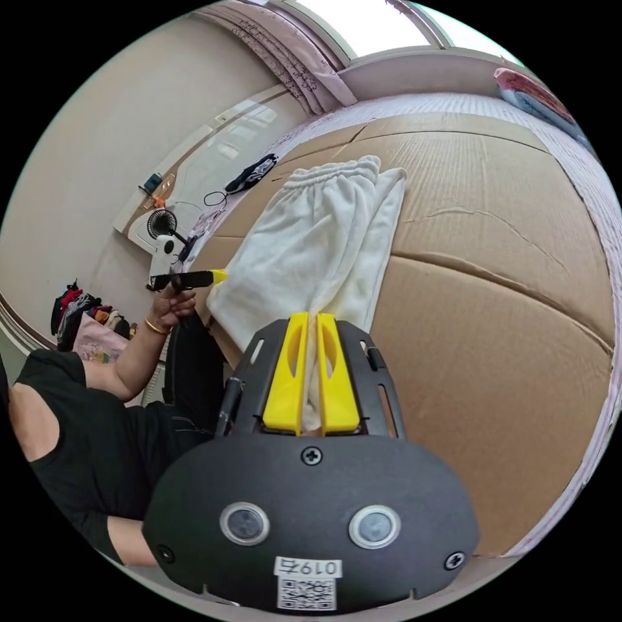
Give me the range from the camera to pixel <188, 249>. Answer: Somewhere near 182 cm.
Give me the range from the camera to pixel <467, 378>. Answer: Somewhere near 24 cm.
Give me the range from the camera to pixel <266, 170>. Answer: Somewhere near 153 cm.
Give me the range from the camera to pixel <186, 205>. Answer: Somewhere near 201 cm.
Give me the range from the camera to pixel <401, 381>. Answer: Somewhere near 31 cm.
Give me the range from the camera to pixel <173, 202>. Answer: Somewhere near 187 cm.
